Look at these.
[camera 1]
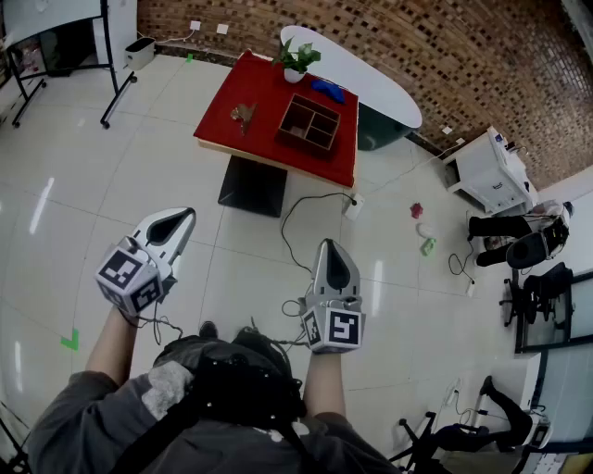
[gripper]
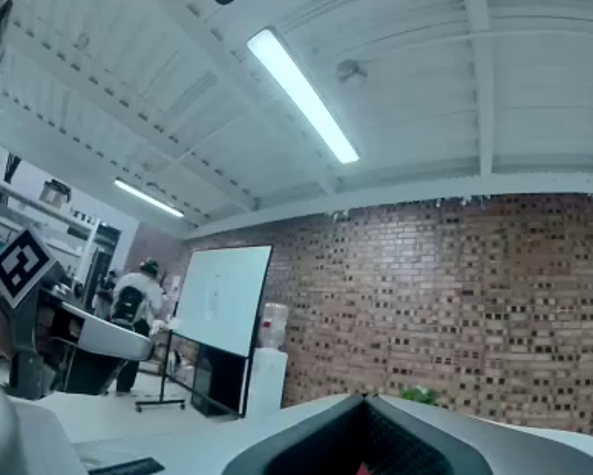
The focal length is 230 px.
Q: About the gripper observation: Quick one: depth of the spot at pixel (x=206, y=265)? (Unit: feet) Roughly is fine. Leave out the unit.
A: 8
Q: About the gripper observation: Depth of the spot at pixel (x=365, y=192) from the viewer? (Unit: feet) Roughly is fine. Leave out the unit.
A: 9
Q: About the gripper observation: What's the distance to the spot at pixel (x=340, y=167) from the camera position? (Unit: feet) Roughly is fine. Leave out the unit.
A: 10
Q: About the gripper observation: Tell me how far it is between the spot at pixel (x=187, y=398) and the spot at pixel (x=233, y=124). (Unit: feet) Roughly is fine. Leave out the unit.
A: 11
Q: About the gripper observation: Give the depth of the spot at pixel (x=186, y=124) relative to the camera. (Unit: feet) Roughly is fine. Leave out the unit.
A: 9
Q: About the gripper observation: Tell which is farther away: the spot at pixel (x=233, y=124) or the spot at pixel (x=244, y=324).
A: spot at pixel (x=233, y=124)
